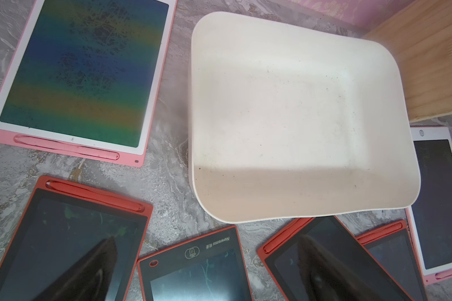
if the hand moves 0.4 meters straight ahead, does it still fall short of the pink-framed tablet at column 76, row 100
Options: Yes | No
No
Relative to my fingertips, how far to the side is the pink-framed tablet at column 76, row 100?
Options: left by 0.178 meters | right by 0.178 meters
left by 0.178 meters
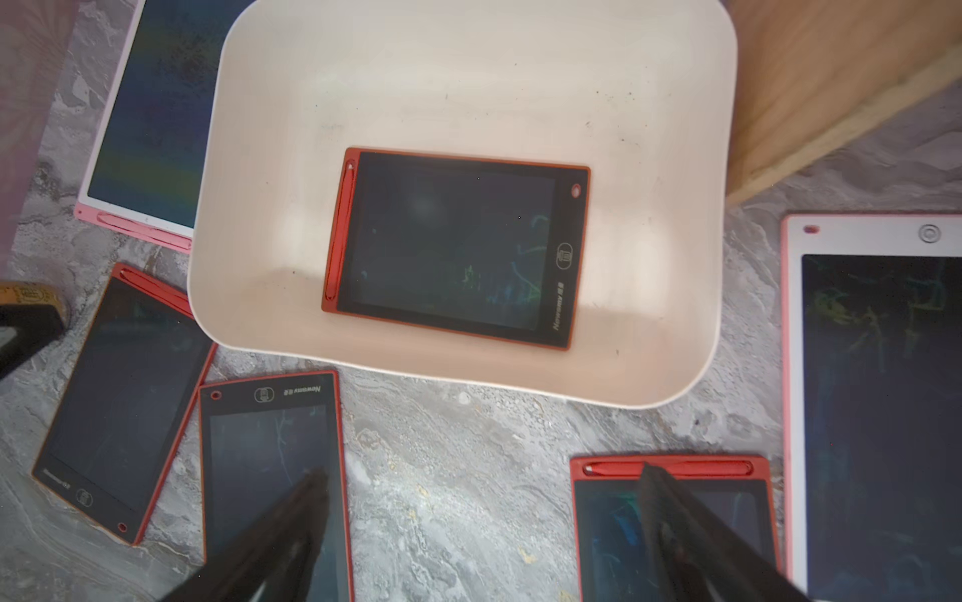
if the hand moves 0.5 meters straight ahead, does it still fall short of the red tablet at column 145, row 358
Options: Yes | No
No
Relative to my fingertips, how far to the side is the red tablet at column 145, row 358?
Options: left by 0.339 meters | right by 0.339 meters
left by 0.339 meters
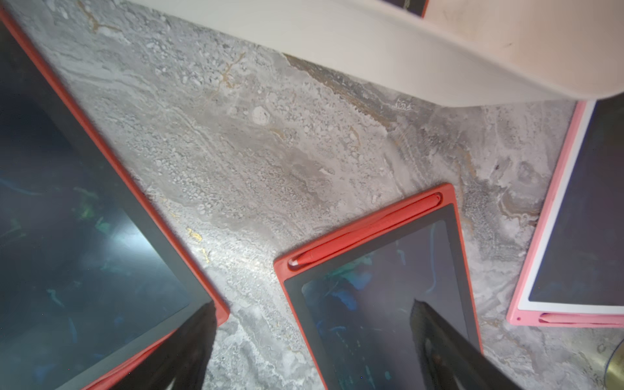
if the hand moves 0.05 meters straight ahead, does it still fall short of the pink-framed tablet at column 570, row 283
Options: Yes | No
Yes
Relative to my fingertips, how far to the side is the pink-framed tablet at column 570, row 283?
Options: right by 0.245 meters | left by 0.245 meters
right by 0.245 meters
